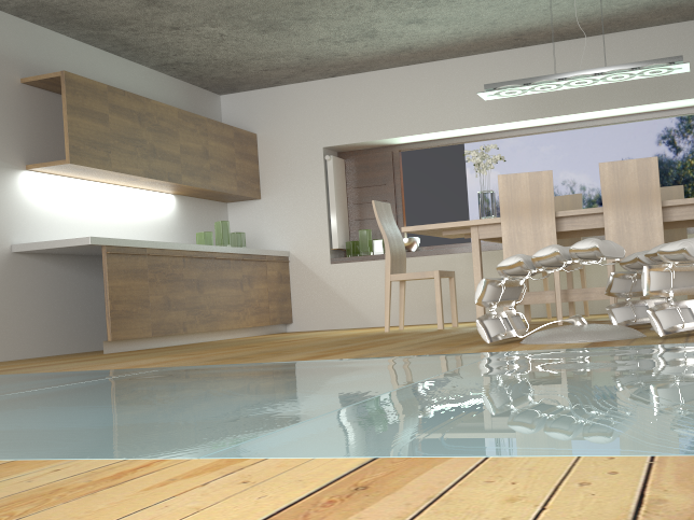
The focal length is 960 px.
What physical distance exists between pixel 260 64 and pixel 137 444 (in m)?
7.31

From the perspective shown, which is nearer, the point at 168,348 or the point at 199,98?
the point at 168,348

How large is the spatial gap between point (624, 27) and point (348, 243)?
3.19 meters

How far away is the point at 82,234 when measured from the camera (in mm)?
7399

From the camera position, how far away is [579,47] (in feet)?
28.0

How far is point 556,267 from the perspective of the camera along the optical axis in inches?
169

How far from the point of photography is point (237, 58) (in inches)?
331

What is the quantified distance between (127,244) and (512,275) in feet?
11.3

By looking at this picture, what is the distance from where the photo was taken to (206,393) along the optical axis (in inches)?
104

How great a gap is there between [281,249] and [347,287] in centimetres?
80

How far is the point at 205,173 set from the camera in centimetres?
854

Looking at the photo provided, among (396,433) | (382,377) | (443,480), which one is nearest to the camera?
(443,480)

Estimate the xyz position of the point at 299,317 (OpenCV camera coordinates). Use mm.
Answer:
(-474, 566, 9424)

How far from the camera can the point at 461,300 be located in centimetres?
885

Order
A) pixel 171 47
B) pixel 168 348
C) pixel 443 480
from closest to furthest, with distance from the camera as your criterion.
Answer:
pixel 443 480 < pixel 168 348 < pixel 171 47

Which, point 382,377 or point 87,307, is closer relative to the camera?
point 382,377

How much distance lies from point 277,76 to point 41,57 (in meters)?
2.62

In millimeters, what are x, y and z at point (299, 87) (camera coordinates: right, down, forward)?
(-473, -1698, 9470)

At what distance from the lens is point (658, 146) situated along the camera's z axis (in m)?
8.69

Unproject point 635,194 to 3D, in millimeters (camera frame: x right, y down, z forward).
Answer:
(1810, -411, 6026)

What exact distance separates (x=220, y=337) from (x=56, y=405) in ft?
18.3

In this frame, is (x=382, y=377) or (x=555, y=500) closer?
(x=555, y=500)

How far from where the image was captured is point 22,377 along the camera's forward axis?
13.7 feet
